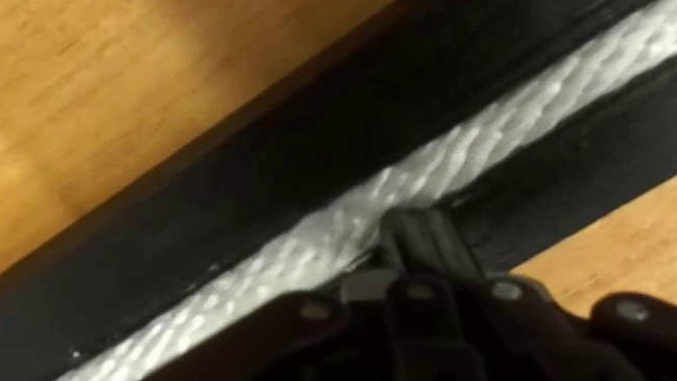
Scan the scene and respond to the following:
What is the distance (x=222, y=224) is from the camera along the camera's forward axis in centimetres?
16.8

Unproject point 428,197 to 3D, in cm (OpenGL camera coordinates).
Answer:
(2.0, -0.2, -16.9)

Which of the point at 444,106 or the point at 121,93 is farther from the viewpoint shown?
the point at 121,93

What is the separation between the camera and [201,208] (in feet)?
0.543

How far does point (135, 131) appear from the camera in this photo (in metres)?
0.216

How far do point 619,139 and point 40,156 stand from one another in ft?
0.513

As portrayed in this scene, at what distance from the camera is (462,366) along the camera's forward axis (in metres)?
0.100

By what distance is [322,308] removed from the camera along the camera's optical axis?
4.72 inches

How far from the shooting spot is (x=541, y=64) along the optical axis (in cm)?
15.8

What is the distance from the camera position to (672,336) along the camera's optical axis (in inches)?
4.63

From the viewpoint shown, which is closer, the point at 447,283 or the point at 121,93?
the point at 447,283

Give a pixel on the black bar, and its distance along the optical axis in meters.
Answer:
(344, 126), 0.160 meters

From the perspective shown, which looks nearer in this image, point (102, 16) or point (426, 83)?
point (426, 83)

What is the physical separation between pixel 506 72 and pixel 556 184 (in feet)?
0.100

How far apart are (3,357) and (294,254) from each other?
7.6 centimetres

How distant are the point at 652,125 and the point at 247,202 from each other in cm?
9.0

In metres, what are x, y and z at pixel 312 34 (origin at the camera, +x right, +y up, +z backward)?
(-0.007, 0.043, -0.208)

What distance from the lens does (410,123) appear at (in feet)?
0.529
